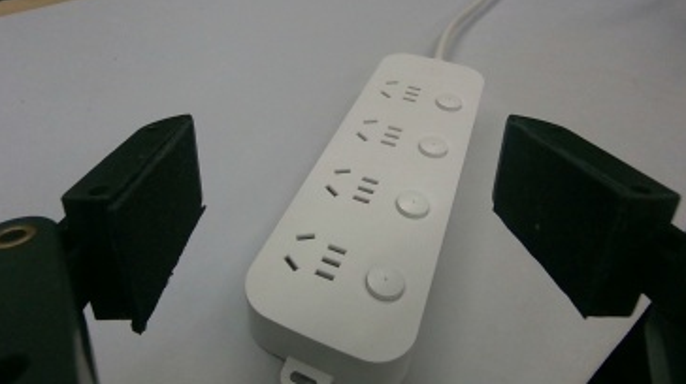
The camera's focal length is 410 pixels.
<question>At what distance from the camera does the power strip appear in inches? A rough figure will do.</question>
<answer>6</answer>
